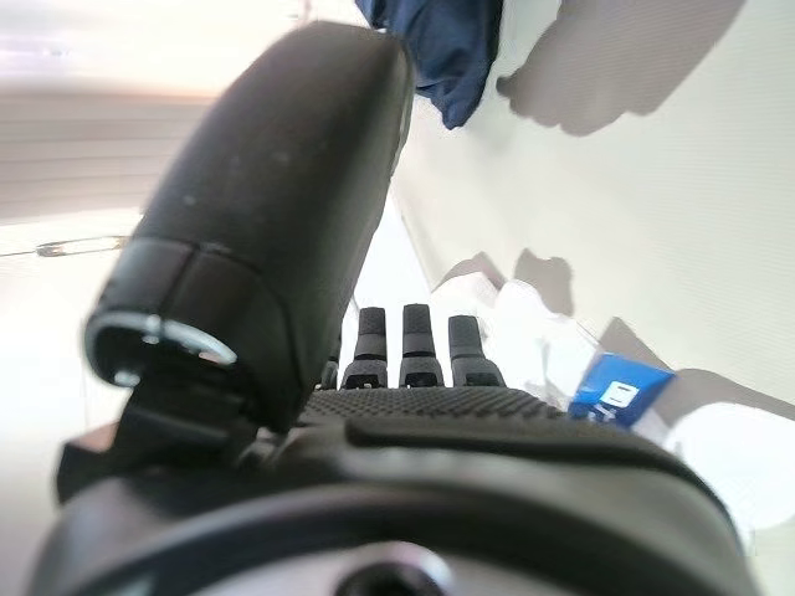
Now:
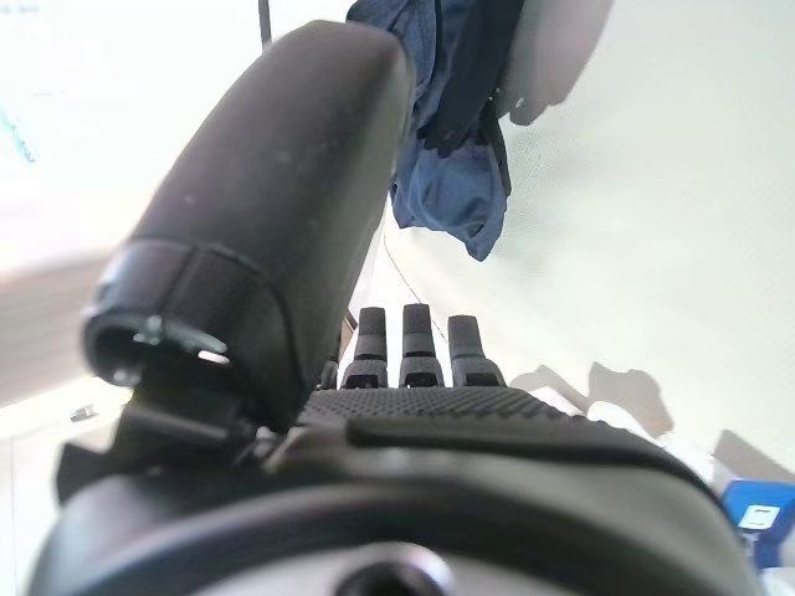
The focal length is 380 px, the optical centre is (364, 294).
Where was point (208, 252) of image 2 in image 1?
on the gripper
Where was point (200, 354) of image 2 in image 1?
on the gripper
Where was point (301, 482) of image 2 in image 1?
on the gripper
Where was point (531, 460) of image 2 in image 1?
on the gripper
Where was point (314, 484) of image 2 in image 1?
on the gripper
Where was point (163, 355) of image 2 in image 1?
on the gripper
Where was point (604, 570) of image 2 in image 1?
on the gripper
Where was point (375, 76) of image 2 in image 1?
on the gripper
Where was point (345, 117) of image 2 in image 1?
on the gripper
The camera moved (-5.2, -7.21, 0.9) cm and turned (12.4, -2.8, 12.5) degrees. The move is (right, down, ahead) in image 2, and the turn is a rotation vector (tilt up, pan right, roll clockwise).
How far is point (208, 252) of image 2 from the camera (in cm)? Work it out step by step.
Same point in image 1: it moves with the camera, so can't triangulate
Depth by eye ≈ 5.2 cm
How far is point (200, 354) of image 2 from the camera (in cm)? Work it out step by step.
Same point in image 1: it moves with the camera, so can't triangulate
Depth by eye ≈ 5.2 cm
